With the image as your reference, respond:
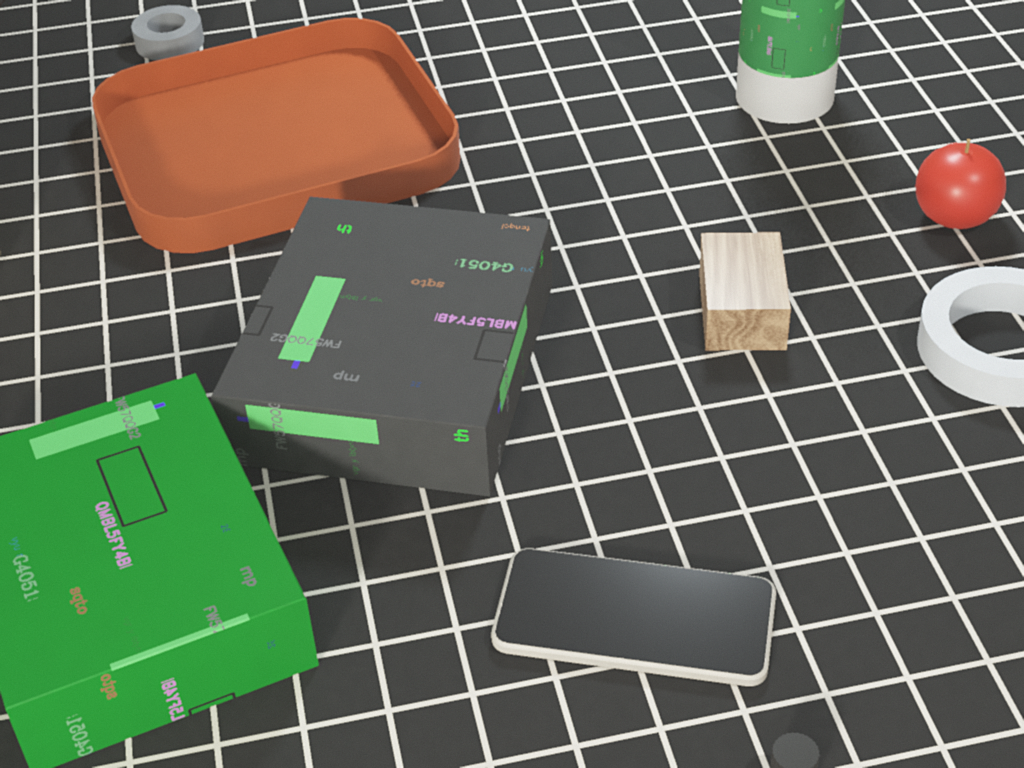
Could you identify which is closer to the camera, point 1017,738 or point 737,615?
point 1017,738

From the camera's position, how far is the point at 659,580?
0.924 meters

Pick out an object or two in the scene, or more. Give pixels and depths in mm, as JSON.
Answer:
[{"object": "tray", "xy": [272, 132], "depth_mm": 1277}, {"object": "block", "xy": [744, 291], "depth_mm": 1065}]

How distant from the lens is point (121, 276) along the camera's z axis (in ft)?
3.796

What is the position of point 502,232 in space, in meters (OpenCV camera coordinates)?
(-0.006, -0.099, 1.082)

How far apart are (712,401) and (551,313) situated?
135mm

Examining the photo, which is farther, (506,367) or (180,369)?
(180,369)

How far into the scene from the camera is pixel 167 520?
35.59 inches

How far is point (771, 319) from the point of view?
1057mm

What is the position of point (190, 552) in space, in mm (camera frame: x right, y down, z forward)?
(-172, 90, 886)

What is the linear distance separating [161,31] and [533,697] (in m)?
0.760

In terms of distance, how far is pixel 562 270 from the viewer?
114.3 cm

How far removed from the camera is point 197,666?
33.70 inches

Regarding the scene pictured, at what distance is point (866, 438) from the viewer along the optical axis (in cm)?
101.2

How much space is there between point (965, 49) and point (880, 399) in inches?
16.91

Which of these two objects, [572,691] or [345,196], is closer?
[572,691]

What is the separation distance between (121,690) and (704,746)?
11.81 inches

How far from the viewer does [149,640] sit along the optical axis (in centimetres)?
84.3
